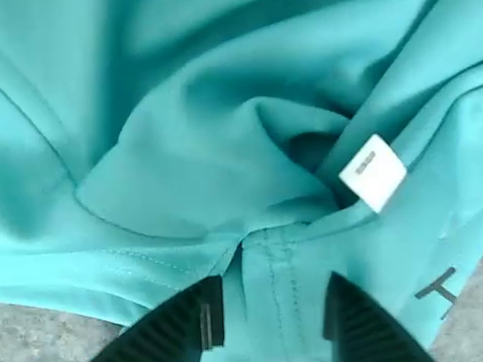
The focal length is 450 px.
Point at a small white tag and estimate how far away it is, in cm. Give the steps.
Location: (374, 173)
Edges: (356, 194), (395, 153)
Span in the image = √((395 − 356)² + (194 − 153)²) = 57 px
True span ≈ 1.5 cm
Distance = focal length × true span / span in the image = 450 × 1.5 / 57 = 11.8 cm
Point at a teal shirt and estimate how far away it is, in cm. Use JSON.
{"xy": [144, 133], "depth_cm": 12.8}
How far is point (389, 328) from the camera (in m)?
0.106
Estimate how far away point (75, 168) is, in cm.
14.0
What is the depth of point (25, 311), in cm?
17.9
